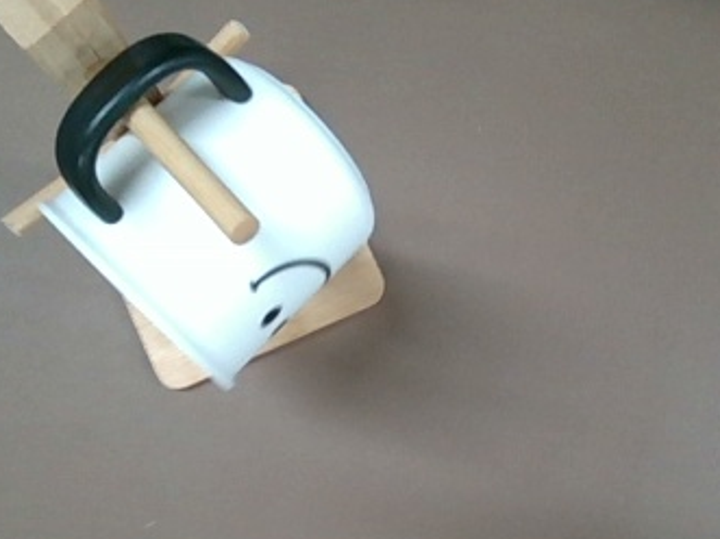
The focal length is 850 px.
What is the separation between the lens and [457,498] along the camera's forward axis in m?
0.546

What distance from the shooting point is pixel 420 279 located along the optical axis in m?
0.572

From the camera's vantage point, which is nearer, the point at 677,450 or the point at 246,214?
the point at 246,214

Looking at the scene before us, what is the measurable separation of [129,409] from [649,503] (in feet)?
1.159

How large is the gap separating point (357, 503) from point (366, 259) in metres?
0.162

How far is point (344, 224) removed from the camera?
0.302 meters

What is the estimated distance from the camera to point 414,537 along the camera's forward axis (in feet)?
1.778

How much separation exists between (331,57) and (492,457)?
29.3 cm

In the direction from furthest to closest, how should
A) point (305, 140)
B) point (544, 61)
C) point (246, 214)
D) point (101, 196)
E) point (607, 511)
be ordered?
1. point (544, 61)
2. point (607, 511)
3. point (305, 140)
4. point (101, 196)
5. point (246, 214)

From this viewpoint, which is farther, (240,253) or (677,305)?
(677,305)

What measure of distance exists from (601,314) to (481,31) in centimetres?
21.1

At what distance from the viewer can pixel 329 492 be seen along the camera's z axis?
54.8 centimetres

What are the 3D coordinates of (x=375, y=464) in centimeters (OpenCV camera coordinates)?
(1.0, 13.0, 55.1)

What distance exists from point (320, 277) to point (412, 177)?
0.928 feet

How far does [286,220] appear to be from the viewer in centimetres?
28.6

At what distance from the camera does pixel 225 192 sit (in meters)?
0.242

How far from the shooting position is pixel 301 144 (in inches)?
11.34

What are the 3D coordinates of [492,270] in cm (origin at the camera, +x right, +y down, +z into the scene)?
(9.0, 0.2, 57.2)

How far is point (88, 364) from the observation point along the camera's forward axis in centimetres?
56.6

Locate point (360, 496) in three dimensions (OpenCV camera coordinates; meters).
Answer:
(0.000, 0.151, 0.547)

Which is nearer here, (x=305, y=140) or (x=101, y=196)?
(x=101, y=196)

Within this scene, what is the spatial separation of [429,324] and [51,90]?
303mm

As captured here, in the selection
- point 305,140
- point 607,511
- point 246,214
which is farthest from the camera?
point 607,511
